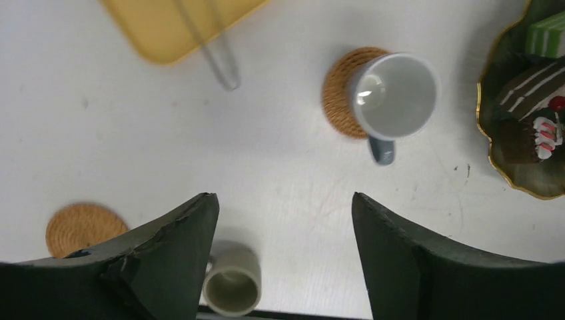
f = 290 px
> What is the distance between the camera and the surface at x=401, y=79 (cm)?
~25.4 centimeters
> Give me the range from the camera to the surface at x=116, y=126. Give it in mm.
~324 millimeters
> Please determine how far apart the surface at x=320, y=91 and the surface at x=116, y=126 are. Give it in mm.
~233 millimeters
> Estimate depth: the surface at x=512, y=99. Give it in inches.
~11.2 inches
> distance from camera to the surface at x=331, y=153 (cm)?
~33.6 centimeters
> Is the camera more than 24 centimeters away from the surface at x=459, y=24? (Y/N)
Y
